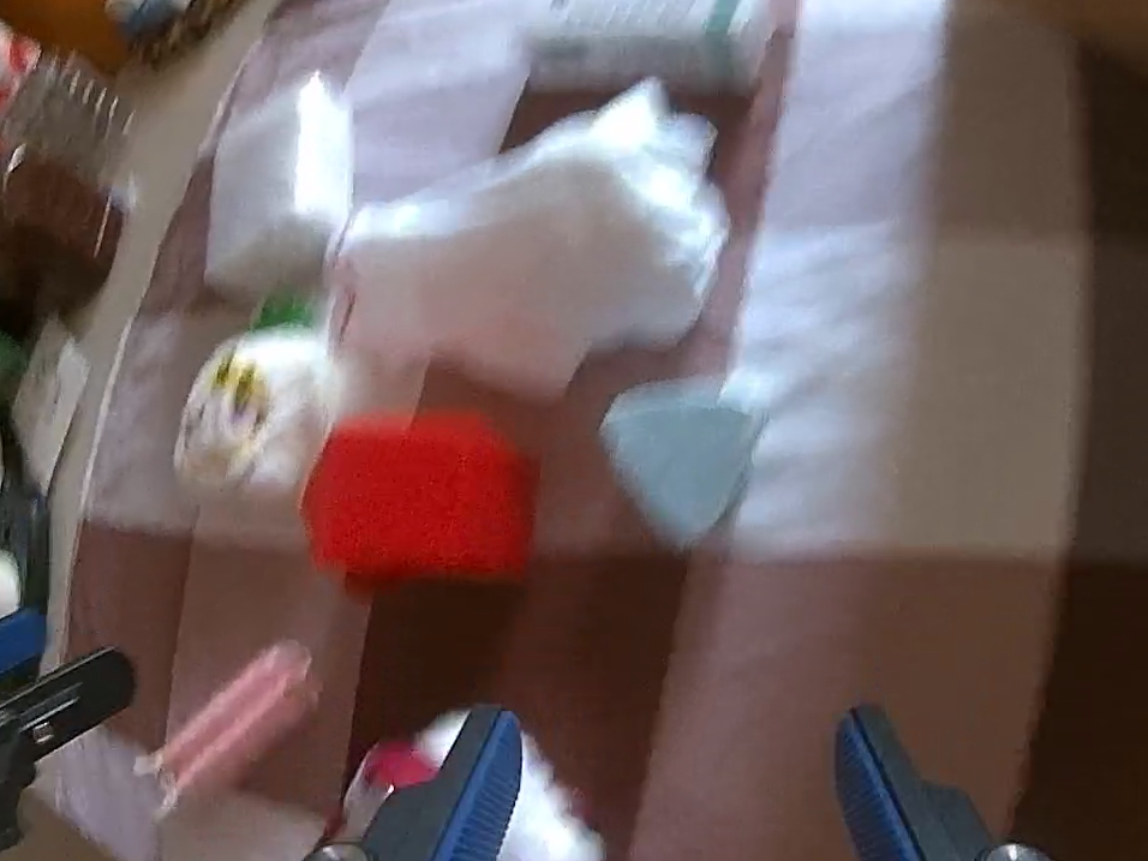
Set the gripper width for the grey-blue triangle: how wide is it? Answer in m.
0.043 m

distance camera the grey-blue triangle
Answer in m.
0.197 m

